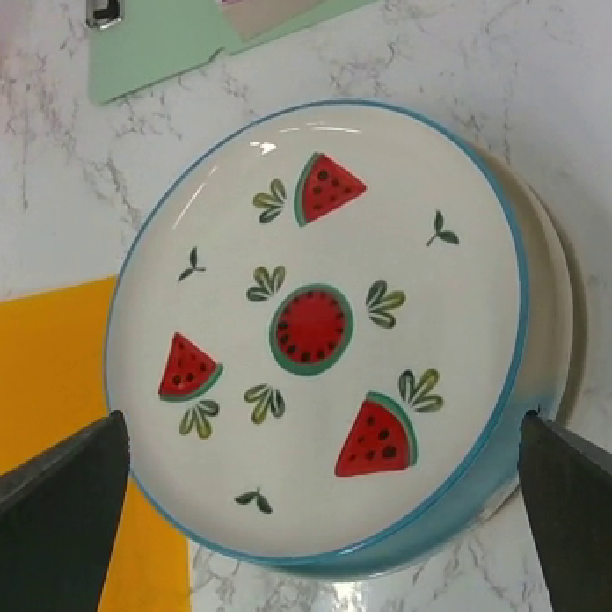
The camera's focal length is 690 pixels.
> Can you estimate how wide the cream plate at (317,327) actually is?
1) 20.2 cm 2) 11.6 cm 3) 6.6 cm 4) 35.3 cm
1)
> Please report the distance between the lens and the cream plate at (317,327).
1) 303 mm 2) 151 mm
1)
